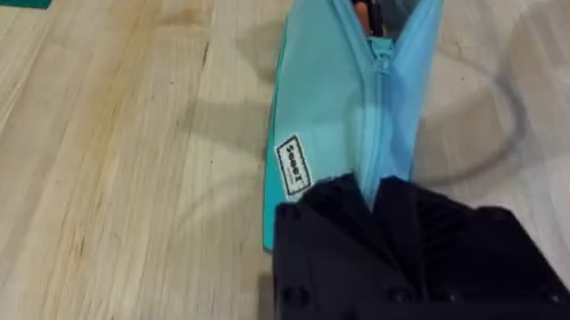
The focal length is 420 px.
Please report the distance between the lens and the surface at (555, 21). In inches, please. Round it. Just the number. 15
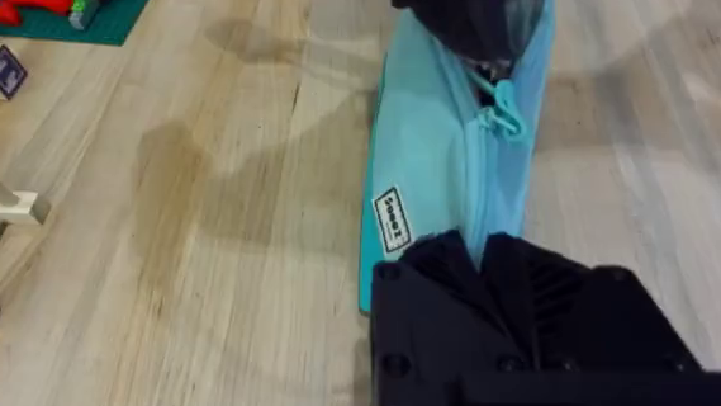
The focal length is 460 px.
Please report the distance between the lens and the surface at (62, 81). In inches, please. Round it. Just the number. 14
